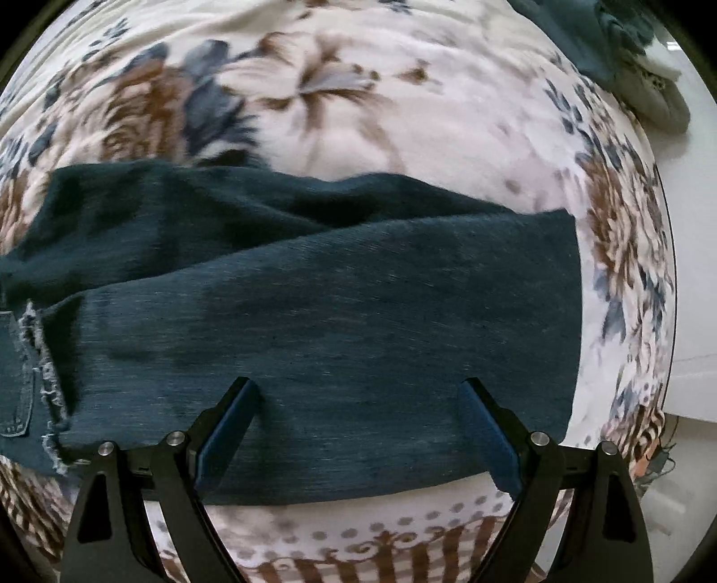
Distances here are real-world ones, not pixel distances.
How far is the point at (291, 500) located from the point at (425, 270)? Reply in plain English.

I'd say 155 mm.

Find the distance between the point at (206, 307) and the camera. Reply in plain English.

It's about 132 mm away.

what depth is the point at (439, 256) at
Reply in plain English.

146 mm.

Need depth of the point at (183, 303) from the camera. Reply in plain English.

I'd say 131 mm.

please estimate depth for the point at (358, 321)
Reply in plain English.

Roughly 141 mm from the viewpoint.

Please report the distance between the lens and the point at (282, 401). Reply in plain English.

136 mm, roughly.

The point at (425, 270): less than 60 mm from camera? Reply YES or NO.

NO

